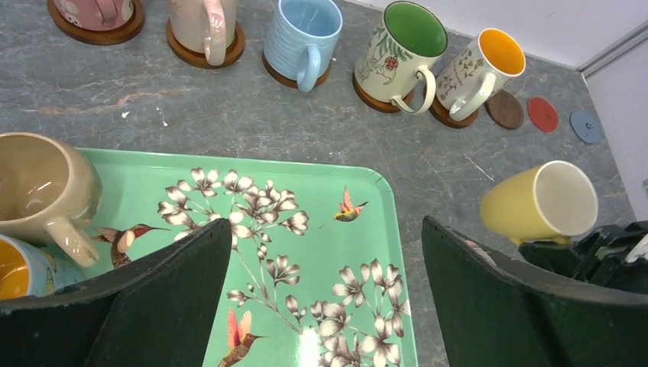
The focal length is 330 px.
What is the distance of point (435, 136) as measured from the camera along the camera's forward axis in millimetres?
562

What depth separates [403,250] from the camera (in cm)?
46.4

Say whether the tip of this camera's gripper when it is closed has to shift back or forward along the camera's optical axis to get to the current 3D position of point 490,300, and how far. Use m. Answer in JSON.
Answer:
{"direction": "back", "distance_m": 0.063}

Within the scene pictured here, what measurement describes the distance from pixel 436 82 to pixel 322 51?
24.3 cm

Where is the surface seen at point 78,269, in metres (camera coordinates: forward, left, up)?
(0.318, 0.244, -0.083)

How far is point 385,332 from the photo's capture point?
409 mm

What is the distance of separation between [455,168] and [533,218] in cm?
21.5

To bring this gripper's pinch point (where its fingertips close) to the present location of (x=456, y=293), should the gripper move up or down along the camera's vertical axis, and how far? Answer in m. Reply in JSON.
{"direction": "down", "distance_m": 0.017}

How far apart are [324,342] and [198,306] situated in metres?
0.310

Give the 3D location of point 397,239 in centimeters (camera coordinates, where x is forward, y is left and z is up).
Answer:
(44.7, -9.3, -7.4)

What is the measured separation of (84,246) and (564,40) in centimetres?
95.2

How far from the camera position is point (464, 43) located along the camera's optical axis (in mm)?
685

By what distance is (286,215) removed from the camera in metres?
0.425

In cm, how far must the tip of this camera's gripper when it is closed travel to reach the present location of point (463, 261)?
6.4

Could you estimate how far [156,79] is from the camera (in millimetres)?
442

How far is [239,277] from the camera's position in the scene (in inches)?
14.96

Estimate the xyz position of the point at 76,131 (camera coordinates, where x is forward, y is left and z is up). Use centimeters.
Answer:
(38.6, 29.8, 6.2)

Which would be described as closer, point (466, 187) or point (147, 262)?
point (147, 262)

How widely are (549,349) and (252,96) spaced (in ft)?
1.545

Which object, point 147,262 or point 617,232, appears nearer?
point 147,262

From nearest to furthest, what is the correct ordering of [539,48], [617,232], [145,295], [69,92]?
[145,295] → [617,232] → [69,92] → [539,48]

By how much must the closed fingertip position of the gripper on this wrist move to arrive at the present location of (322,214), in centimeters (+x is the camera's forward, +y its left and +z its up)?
(29.1, 0.7, -2.1)

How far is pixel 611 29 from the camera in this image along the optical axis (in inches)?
28.10

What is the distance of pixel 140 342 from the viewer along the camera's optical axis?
7.7 centimetres

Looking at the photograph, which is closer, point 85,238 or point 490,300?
point 490,300

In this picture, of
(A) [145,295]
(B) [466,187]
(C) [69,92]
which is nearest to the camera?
(A) [145,295]

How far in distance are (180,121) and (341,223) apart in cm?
25.1
